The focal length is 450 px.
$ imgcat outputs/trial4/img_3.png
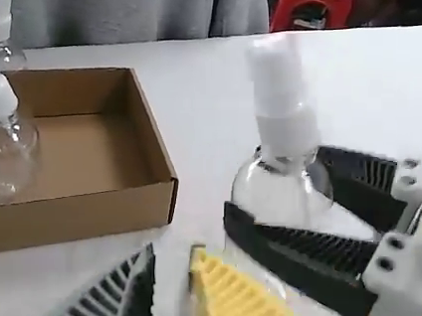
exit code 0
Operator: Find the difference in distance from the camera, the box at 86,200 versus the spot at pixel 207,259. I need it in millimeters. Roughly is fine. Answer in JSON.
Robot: {"value_mm": 190}
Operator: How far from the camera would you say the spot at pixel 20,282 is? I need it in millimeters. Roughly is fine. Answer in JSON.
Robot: {"value_mm": 298}
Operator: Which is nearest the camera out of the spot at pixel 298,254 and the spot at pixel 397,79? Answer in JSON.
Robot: {"value": "spot at pixel 298,254"}
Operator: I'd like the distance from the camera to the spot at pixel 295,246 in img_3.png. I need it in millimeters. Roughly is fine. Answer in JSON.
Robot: {"value_mm": 186}
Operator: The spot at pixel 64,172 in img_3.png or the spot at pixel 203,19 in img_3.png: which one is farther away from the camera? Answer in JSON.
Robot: {"value": "spot at pixel 203,19 in img_3.png"}
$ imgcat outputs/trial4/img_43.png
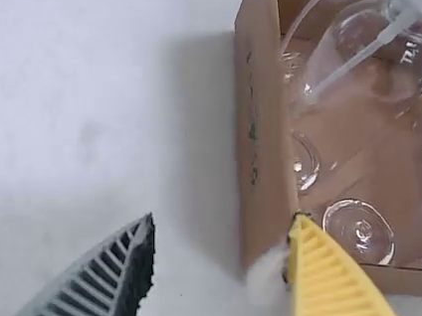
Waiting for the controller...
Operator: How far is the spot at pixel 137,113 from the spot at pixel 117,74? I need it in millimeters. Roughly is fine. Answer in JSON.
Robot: {"value_mm": 27}
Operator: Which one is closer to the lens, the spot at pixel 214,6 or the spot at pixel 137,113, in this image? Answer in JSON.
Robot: {"value": "spot at pixel 137,113"}
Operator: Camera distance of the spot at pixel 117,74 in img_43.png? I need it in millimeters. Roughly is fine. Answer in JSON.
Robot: {"value_mm": 241}
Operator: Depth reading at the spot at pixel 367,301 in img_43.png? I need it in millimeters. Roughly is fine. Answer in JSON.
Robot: {"value_mm": 104}
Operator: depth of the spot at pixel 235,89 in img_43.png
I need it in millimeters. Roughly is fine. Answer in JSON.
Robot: {"value_mm": 251}
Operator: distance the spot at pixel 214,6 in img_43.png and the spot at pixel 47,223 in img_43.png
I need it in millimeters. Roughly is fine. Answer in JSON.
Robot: {"value_mm": 170}
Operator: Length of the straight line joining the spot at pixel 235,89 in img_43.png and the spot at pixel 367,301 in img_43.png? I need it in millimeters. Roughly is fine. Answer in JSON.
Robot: {"value_mm": 164}
